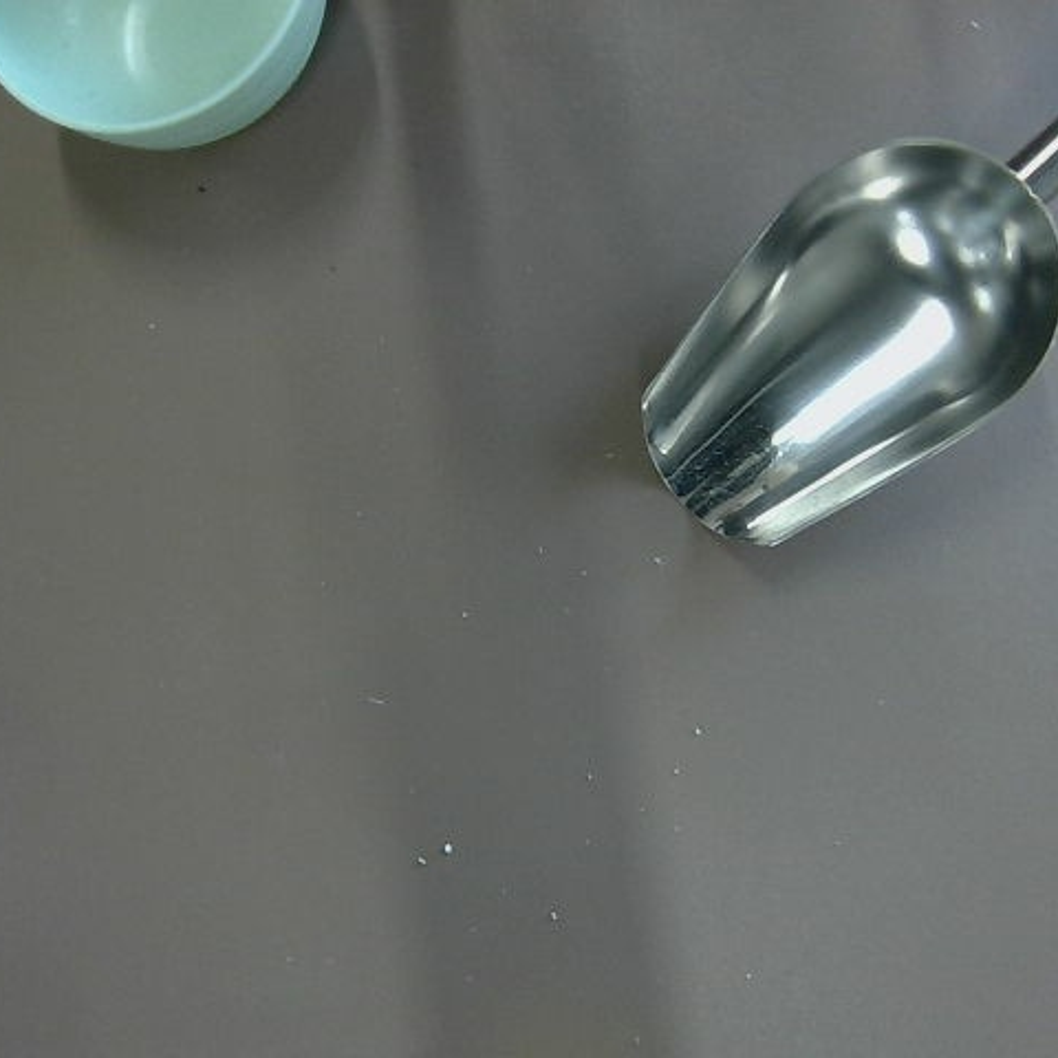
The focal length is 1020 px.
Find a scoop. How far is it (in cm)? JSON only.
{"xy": [856, 333], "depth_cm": 33.7}
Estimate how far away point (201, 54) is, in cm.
39.9
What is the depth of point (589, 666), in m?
0.37
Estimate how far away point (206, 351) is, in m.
0.40
